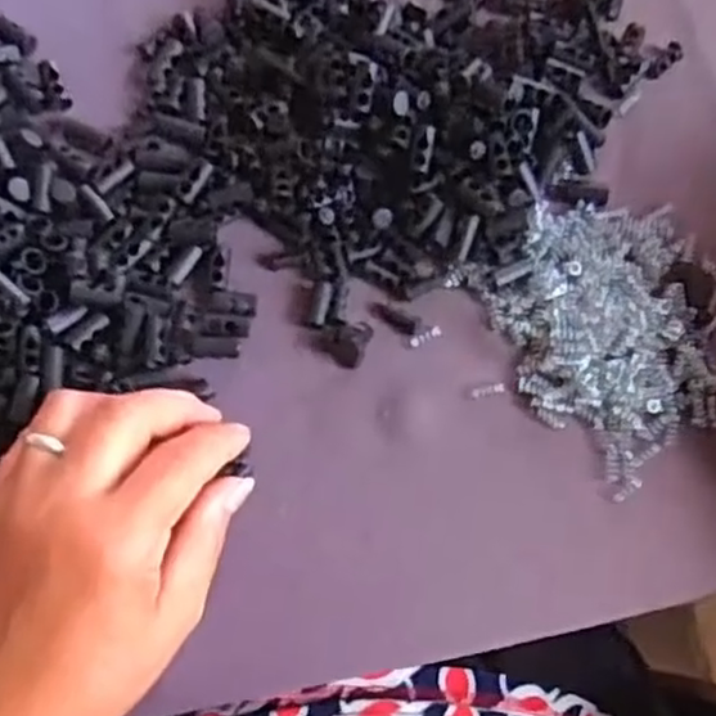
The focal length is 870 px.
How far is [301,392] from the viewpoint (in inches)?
14.22

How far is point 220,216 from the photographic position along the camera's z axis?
1.235 feet

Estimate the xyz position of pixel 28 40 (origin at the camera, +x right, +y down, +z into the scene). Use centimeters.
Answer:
(-13.5, -12.5, 40.1)

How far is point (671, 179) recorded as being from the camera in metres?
0.397

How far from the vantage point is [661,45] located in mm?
412

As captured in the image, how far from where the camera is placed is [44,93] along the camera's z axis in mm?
391

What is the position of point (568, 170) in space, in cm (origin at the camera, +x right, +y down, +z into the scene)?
(9.0, -7.6, 39.0)

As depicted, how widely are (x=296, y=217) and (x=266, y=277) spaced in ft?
0.087

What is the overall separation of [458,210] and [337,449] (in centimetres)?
10.9

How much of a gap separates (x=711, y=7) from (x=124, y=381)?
1.008ft

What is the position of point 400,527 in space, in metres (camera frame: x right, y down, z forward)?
(0.017, 0.071, 0.350)

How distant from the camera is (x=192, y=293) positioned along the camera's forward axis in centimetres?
36.8

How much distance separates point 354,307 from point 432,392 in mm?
48

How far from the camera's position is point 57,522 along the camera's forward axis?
28.0cm

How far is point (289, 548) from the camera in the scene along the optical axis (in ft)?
1.132

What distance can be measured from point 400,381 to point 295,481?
0.060 metres

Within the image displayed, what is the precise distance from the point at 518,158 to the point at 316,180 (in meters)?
0.083

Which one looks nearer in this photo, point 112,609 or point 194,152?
point 112,609

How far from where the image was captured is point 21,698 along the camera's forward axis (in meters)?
0.270
